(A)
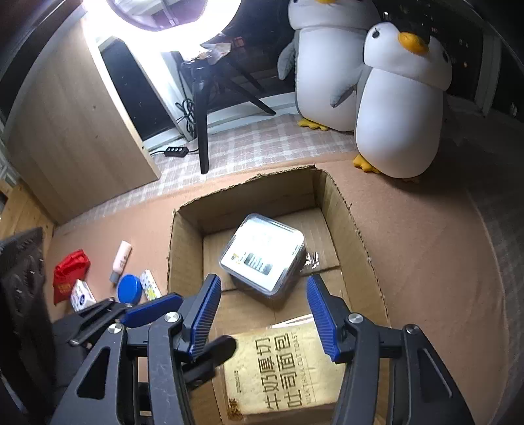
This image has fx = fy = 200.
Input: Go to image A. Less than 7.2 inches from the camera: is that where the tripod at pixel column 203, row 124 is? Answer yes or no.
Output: No.
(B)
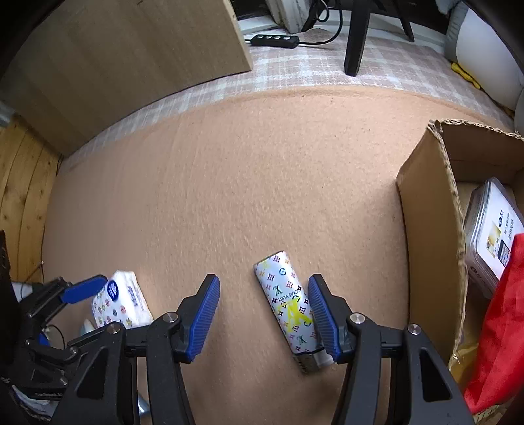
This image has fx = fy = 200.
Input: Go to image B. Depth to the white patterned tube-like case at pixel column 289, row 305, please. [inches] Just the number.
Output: 4.5
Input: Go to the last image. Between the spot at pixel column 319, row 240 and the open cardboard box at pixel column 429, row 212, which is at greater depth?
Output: spot at pixel column 319, row 240
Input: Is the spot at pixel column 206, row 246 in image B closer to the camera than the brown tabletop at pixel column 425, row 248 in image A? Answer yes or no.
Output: Yes.
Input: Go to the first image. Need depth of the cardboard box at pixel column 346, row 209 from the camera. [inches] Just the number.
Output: 6.4
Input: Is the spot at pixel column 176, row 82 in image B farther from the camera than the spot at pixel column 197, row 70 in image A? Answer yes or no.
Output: No.
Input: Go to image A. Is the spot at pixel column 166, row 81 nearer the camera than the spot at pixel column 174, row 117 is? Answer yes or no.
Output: Yes.
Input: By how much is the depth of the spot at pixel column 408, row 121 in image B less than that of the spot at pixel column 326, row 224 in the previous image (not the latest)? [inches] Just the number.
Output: 4.0
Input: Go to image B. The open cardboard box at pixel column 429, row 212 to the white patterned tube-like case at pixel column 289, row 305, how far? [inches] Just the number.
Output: 3.7
